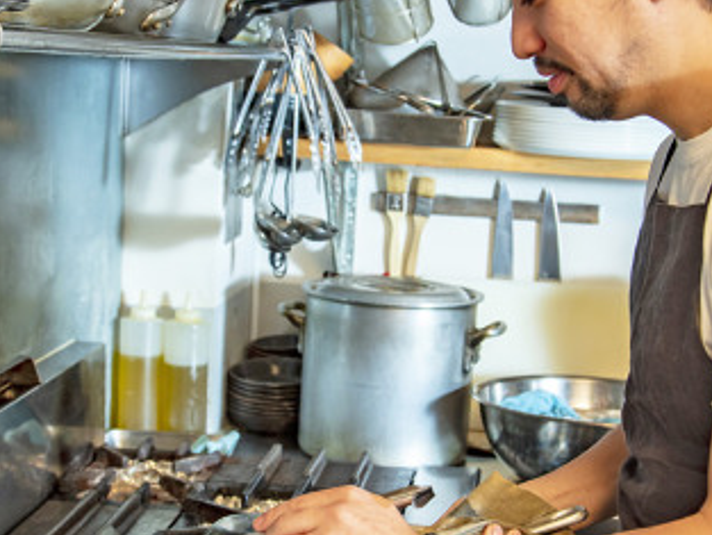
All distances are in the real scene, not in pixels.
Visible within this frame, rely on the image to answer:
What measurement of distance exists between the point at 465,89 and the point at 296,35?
1.86ft

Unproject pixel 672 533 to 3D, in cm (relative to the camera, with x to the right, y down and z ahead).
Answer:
(23, 20, 101)

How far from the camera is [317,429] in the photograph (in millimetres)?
2257

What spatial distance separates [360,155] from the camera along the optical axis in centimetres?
238

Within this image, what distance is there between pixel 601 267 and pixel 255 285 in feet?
2.25

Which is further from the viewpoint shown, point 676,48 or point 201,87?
point 201,87

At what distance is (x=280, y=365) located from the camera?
8.26 feet

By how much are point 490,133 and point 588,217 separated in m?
0.27

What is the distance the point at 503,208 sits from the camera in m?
2.68

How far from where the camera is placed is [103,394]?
7.21 ft

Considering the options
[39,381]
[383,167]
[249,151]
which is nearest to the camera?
[39,381]

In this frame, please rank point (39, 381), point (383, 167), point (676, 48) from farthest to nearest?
point (383, 167) → point (39, 381) → point (676, 48)

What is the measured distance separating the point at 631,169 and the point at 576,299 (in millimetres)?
377

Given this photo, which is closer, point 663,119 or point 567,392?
point 663,119

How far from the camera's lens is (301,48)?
2.16 metres

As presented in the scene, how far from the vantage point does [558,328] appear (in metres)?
2.72

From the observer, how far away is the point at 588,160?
8.00 feet

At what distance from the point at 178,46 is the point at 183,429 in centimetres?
99

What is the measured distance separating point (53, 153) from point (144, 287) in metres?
0.45

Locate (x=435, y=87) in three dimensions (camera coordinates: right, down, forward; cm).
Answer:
(14, -33, 250)

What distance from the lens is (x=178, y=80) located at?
7.62 feet

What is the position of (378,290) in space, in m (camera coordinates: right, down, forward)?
(0.04, 0.04, 2.25)

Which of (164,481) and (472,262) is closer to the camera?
(164,481)
